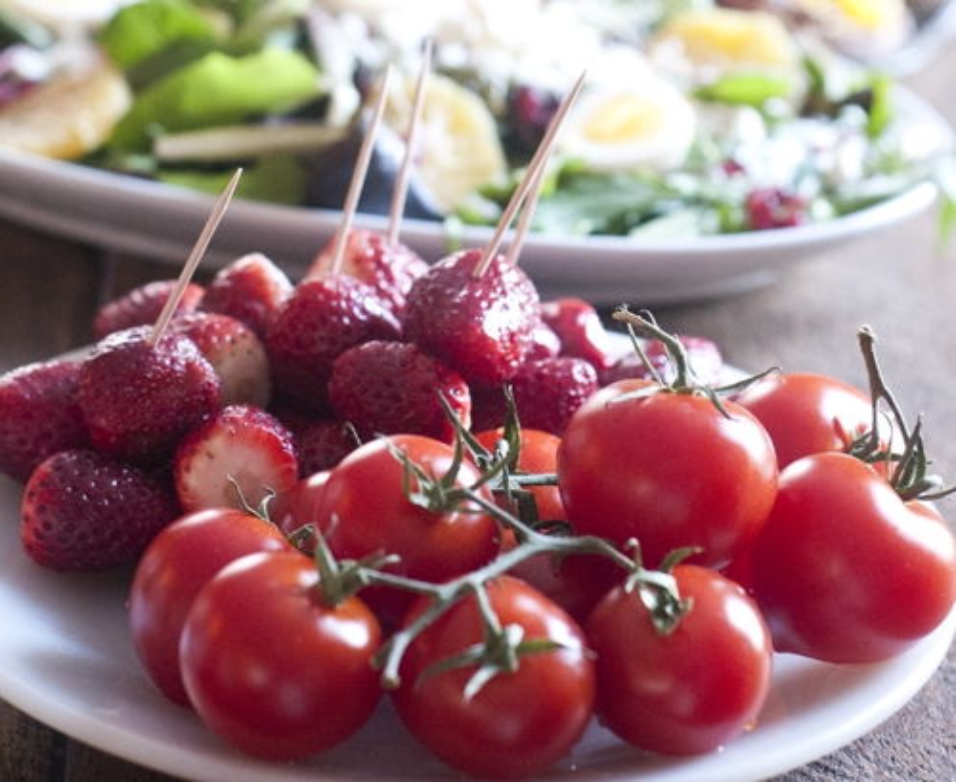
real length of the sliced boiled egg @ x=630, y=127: 54 mm.
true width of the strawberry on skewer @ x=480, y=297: 27 mm.
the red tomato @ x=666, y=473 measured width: 40 mm.
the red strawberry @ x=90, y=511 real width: 32 mm.
